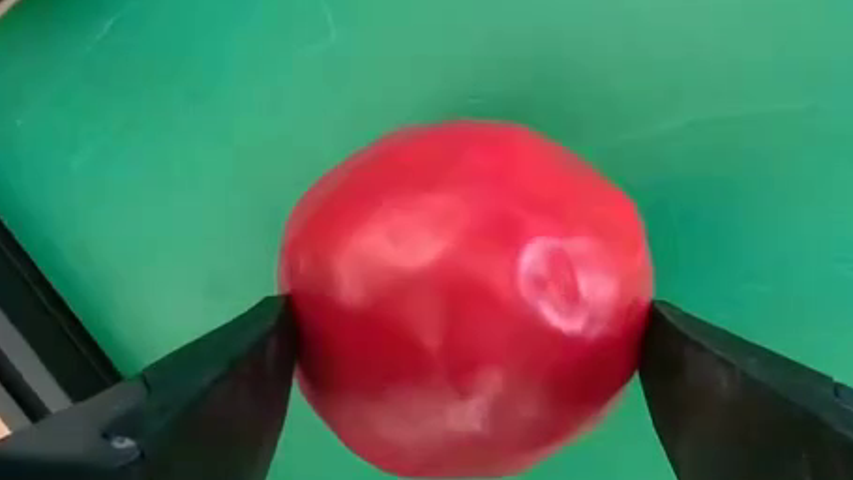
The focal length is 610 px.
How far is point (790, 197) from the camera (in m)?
0.14
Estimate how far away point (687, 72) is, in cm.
13.3
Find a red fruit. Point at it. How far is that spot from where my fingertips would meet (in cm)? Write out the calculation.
Where the fingertips would meet: at (474, 325), depth ~ 11.0 cm
Red fruit: at (463, 263), depth ~ 9.0 cm
Forward = object depth - fingertip depth = 9.0 - 11.0 = -2.0 cm
Right of the fingertips ~ -0.3 cm
Down from the fingertips ~ -1.3 cm
Total distance = sqrt(forward**2 + right**2 + down**2) = sqrt((-2.0)**2 + (-0.3)**2 + (-1.3)**2) = 2.4 cm
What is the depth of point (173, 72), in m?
0.15
